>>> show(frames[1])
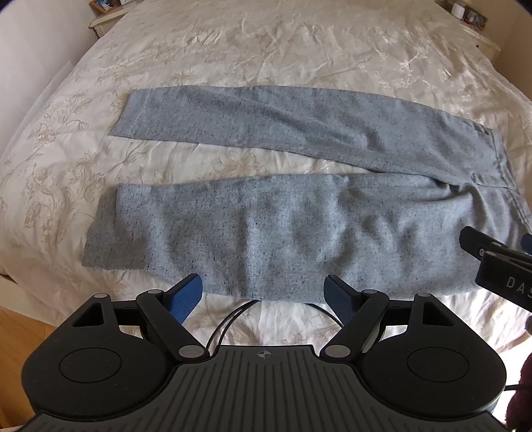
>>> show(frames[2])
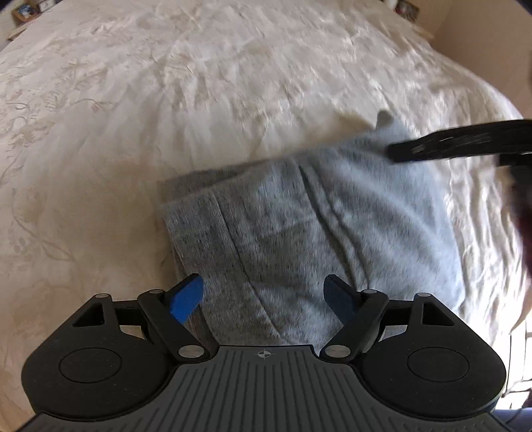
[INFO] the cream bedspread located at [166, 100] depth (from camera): 24.7 centimeters
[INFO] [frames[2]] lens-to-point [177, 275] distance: 17.5 centimeters
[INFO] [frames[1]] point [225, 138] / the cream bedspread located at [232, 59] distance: 24.3 centimeters
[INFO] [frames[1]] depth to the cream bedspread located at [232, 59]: 47.1 centimeters
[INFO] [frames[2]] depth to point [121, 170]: 20.3 centimeters
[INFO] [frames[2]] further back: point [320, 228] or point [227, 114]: Point [227, 114]
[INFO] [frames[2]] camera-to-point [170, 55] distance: 28.8 centimeters
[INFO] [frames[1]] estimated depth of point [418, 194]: 34.1 centimeters
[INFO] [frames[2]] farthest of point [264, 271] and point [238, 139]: Point [238, 139]
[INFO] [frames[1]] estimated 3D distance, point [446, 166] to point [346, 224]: 24.6 centimeters
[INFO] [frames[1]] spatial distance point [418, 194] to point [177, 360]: 40.1 centimeters
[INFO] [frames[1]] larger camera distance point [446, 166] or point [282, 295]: Point [446, 166]
